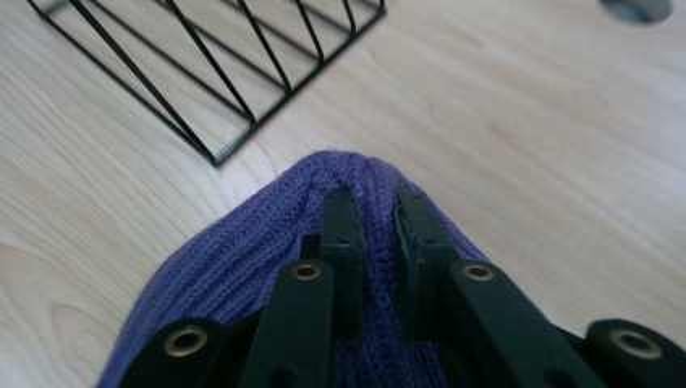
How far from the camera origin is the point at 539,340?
0.172 feet

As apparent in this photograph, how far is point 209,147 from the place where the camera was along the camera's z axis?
0.206 meters

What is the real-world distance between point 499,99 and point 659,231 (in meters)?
0.109

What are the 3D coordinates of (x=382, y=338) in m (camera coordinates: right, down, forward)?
(0.010, 0.038, 0.091)

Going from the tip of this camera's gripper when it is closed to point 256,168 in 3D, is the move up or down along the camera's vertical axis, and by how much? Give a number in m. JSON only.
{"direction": "up", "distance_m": 0.021}

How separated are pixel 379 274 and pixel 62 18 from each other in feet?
0.996

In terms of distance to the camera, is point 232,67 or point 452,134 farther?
point 232,67

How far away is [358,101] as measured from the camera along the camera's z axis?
217 mm

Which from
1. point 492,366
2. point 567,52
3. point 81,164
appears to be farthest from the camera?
point 567,52

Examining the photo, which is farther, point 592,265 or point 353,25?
point 353,25

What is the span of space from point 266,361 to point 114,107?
22.9cm

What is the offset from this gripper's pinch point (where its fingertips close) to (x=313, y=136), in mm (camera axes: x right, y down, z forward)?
(-26, -40, 95)

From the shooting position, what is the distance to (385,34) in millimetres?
238

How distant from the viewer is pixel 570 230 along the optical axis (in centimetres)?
18.2

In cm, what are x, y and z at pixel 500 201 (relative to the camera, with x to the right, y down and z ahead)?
(8.5, 0.4, 18.9)

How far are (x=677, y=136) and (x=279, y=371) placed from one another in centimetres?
26.1

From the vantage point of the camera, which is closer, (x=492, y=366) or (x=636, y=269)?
(x=492, y=366)

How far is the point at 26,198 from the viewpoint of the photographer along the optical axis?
19.6 centimetres

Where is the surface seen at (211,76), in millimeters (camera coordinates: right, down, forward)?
(-85, -76, 226)

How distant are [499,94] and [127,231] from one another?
22.9 centimetres

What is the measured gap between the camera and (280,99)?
0.215m

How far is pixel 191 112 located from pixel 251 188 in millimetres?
67

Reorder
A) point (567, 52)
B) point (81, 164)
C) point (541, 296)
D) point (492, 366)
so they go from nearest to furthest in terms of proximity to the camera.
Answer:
1. point (492, 366)
2. point (541, 296)
3. point (81, 164)
4. point (567, 52)

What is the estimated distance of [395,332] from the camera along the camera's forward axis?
3.59 inches

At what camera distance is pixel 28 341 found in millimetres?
165

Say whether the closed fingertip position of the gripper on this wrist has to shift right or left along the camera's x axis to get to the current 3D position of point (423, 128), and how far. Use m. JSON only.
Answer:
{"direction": "right", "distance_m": 0.039}

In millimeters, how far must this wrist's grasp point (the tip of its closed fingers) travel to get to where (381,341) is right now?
38
